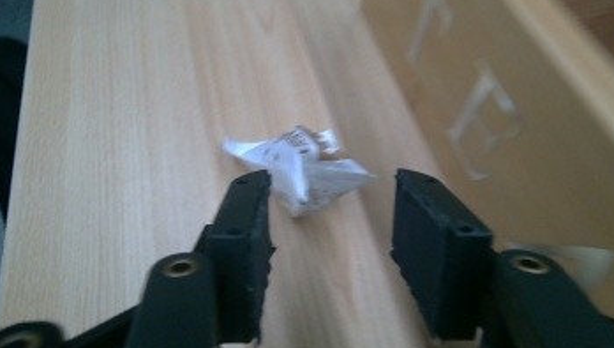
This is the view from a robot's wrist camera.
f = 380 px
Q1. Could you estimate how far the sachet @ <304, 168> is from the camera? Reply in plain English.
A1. Its depth is about 12.6 centimeters.

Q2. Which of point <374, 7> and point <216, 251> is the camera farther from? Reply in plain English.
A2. The farther one is point <374, 7>.

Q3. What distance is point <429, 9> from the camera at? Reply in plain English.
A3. Around 14.9 centimeters.

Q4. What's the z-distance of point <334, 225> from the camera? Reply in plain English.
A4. The camera is 15.1 centimeters from point <334, 225>.

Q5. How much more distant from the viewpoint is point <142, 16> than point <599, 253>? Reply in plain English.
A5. The gap is 11.6 centimeters.

